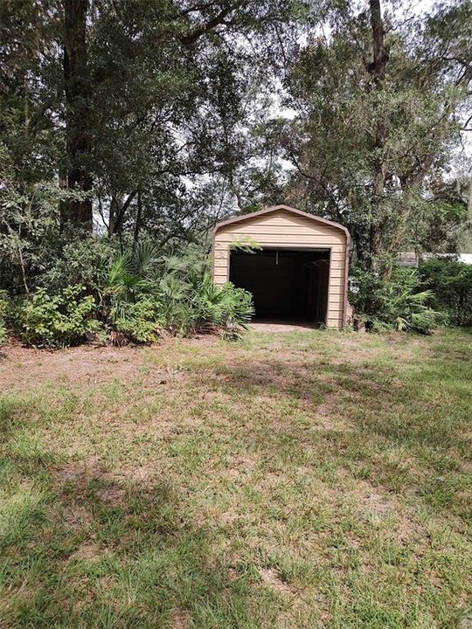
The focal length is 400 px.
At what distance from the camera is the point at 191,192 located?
1319 centimetres

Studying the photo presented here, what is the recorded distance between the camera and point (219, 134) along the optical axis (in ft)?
41.5

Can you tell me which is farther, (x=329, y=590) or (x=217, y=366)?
(x=217, y=366)

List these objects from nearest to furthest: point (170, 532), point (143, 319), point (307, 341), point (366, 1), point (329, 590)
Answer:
point (329, 590), point (170, 532), point (143, 319), point (307, 341), point (366, 1)

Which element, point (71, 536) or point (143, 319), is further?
point (143, 319)

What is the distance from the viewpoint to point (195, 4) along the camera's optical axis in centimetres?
937

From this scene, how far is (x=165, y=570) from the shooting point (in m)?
1.83

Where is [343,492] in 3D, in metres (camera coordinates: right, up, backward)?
(0.68, -1.12, -2.52)

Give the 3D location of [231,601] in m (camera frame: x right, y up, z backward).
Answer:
(-0.02, -1.21, -1.68)

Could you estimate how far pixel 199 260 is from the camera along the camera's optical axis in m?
8.88

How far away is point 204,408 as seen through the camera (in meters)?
3.88

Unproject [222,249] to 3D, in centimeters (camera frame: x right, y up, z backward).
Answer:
(-30, 143, -875)

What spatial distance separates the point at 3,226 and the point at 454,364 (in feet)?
24.5

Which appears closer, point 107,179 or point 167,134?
point 107,179

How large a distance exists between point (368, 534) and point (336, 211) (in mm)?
10041

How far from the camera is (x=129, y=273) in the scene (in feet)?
23.1

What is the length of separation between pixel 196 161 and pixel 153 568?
12.4 metres

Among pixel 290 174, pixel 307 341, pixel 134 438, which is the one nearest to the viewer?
pixel 134 438

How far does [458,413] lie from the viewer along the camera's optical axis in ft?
13.1

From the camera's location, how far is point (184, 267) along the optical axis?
8.09 meters

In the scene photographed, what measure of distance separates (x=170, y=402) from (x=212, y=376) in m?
1.06

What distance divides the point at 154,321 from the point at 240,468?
4454mm

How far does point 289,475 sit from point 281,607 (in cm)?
105
